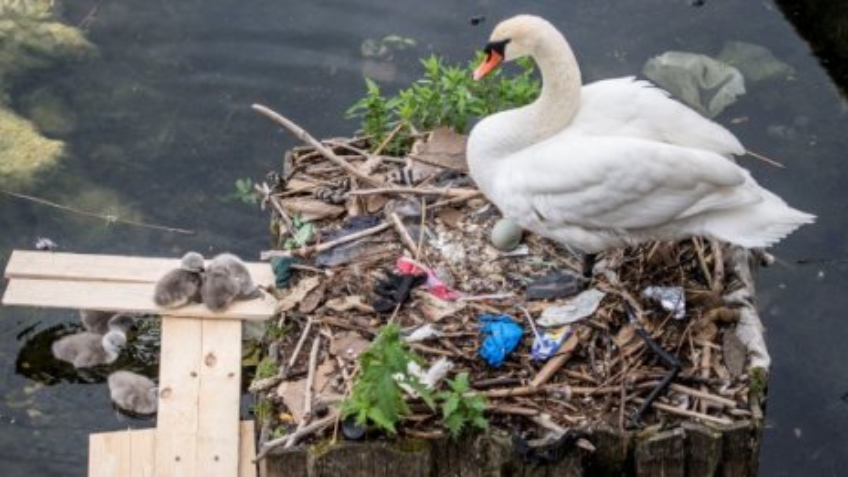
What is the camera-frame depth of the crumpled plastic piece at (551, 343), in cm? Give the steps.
Edge pixels: (531, 352), (570, 332)
Physical span across the view: about 19.4 cm
Span in pixels = sqrt((570 - 531)^2 + (352 - 332)^2) = 44 px
Focal length: about 1420 px
Depth = focal length * physical span / span in pixels = 1420 * 19.4 / 44 = 626.1 cm
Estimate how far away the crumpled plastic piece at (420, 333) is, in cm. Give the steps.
Edge pixels: (403, 337), (438, 329)
Physical span across the view: about 15.9 cm
Span in pixels = sqrt((438 - 403)^2 + (337 - 329)^2) = 36 px
Depth = focal length * physical span / span in pixels = 1420 * 15.9 / 36 = 627.2 cm
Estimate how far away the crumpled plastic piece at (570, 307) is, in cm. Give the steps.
Edge pixels: (536, 323), (605, 295)
Physical span across the view: about 33.7 cm
Span in pixels = sqrt((605 - 536)^2 + (323 - 295)^2) = 74 px
Depth = focal length * physical span / span in pixels = 1420 * 33.7 / 74 = 646.7 cm
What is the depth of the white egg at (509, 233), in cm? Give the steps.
Edge pixels: (514, 221), (497, 249)
Physical span across the view: about 15.6 cm
Span in pixels = sqrt((514 - 497)^2 + (249 - 221)^2) = 33 px
Depth = focal length * physical span / span in pixels = 1420 * 15.6 / 33 = 671.3 cm
